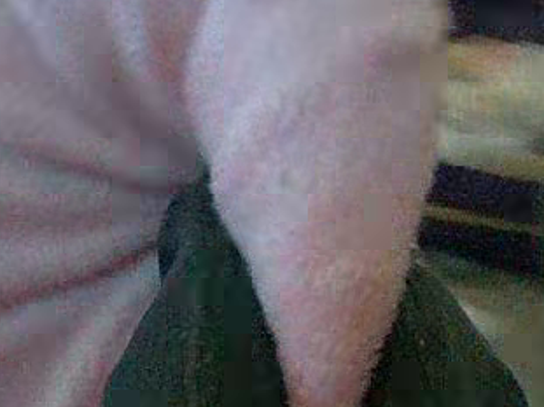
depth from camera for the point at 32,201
Looks like 4.2 inches.

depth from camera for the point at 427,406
Looks like 2.5 inches.

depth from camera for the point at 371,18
Looks like 3.0 inches.

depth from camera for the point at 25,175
Looks like 4.3 inches.

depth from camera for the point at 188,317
Looks like 2.5 inches.

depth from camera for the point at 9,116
Looks like 4.2 inches.

